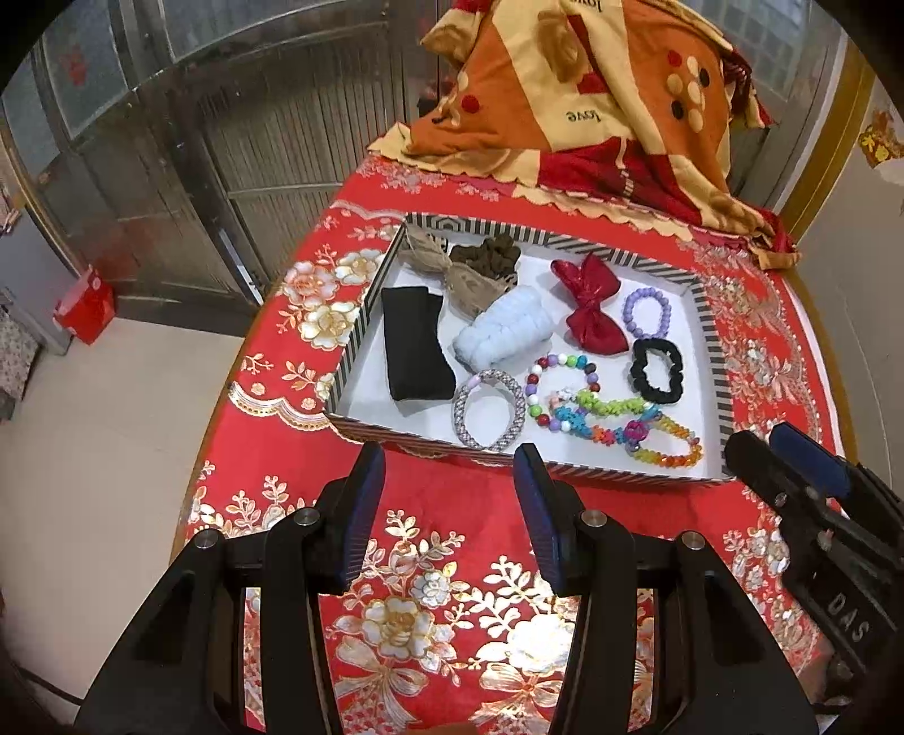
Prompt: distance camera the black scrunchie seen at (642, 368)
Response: approx. 10.7 in

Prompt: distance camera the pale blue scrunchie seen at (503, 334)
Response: approx. 10.3 in

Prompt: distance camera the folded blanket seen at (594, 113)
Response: approx. 15.9 in

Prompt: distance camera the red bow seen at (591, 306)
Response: approx. 11.7 in

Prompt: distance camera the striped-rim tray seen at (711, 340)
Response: approx. 10.8 in

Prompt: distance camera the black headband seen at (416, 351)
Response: approx. 10.1 in

